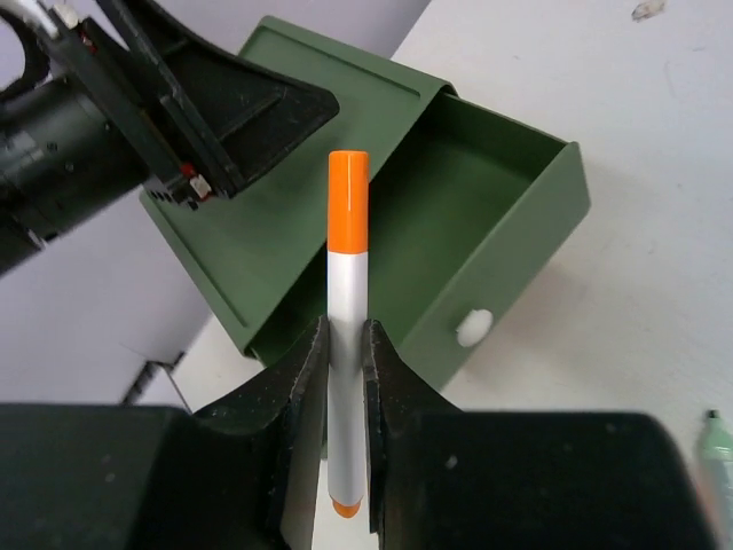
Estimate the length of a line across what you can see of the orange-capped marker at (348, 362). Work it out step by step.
Real size ≈ 12.7 cm
Endpoints: (348, 151), (348, 517)
Size in pixels = 517 − 151 = 366 px
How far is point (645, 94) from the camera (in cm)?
39.6
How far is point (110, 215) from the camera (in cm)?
51.6
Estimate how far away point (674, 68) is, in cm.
38.9
